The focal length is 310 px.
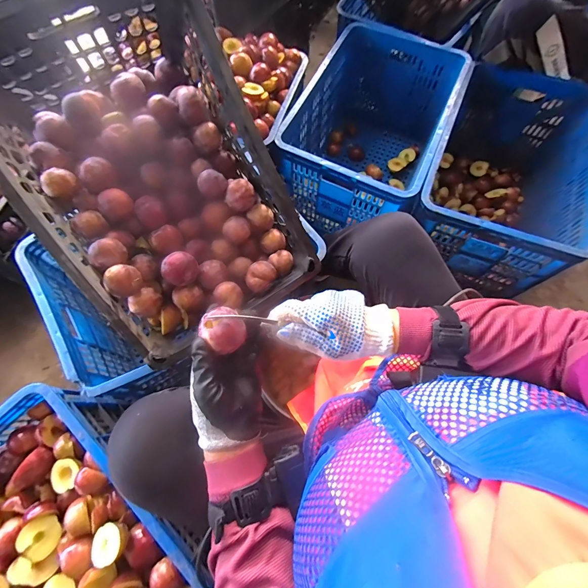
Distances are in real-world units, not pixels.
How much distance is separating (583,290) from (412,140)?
29.03 inches

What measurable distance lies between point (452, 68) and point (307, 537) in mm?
1146

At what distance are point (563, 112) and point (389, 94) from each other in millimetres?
500

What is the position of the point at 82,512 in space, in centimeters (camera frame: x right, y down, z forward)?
(-32.7, 33.8, 47.3)

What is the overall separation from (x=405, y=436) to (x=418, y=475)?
36 millimetres

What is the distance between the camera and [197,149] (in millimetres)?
565

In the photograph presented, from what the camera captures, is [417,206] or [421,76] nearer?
[417,206]

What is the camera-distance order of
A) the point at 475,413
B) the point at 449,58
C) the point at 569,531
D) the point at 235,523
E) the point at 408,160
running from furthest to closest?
the point at 408,160 → the point at 449,58 → the point at 235,523 → the point at 475,413 → the point at 569,531

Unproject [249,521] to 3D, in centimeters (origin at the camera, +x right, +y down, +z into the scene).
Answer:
(-4.4, 22.7, 30.4)

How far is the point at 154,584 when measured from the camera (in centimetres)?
43.7

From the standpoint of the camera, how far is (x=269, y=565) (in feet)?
0.948

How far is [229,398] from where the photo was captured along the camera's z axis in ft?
1.105

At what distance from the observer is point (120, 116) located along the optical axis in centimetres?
54.9

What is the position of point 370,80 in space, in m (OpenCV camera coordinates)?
(0.251, -0.701, 1.000)

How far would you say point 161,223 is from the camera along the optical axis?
57.3 cm

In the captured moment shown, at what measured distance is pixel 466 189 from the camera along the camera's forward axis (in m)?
1.034

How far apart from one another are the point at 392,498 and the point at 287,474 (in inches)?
5.63

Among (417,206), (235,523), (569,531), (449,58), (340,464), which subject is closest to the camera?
(569,531)

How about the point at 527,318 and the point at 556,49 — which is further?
the point at 556,49

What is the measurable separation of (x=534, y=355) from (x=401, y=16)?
3.864 ft

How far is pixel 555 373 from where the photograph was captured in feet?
0.996

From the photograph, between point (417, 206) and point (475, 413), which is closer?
point (475, 413)

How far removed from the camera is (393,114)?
106.5cm
